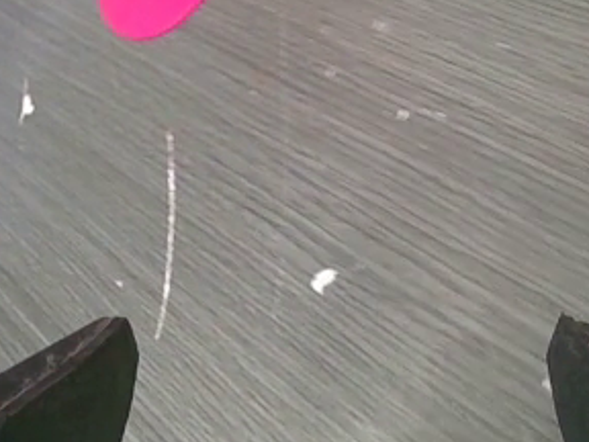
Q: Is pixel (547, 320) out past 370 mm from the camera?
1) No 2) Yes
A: 1) No
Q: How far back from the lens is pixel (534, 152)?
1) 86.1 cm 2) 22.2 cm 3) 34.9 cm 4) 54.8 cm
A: 2) 22.2 cm
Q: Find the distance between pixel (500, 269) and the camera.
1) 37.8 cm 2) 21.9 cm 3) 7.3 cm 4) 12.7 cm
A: 2) 21.9 cm
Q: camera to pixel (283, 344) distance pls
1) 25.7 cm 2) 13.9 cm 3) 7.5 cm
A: 1) 25.7 cm
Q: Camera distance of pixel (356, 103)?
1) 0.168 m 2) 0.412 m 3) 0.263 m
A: 3) 0.263 m
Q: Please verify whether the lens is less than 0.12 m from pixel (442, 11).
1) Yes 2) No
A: 2) No
